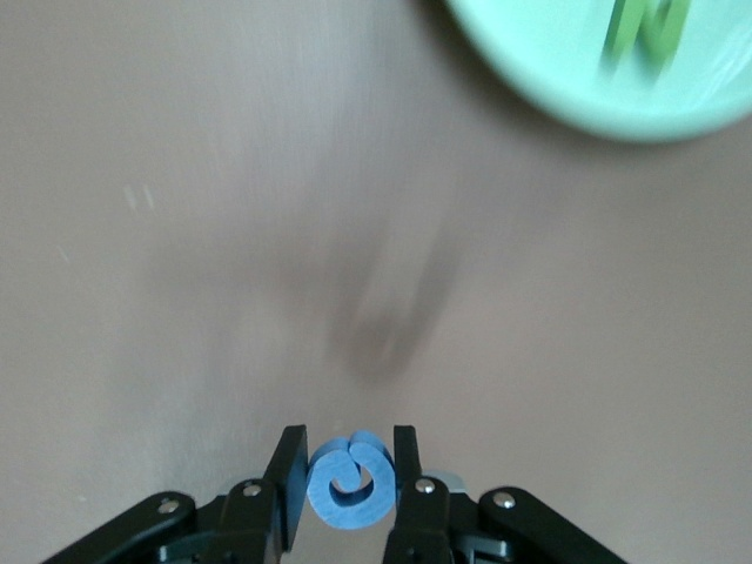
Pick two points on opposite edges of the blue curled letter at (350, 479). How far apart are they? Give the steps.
True size ≈ 2.9 cm
Endpoints: (337, 437), (365, 526)
Apparent size = sqrt((365 - 337)^2 + (526 - 437)^2) = 93 px
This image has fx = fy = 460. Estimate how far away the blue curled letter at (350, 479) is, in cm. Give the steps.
Distance from the camera = focal length * true size / apparent size = 460 * 2.9 / 93 = 14.3 cm
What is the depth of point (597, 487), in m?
0.243
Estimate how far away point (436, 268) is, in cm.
20.8
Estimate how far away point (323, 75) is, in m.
0.187
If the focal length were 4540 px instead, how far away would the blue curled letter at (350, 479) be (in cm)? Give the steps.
Distance from the camera = focal length * true size / apparent size = 4540 * 2.9 / 93 = 141.6 cm
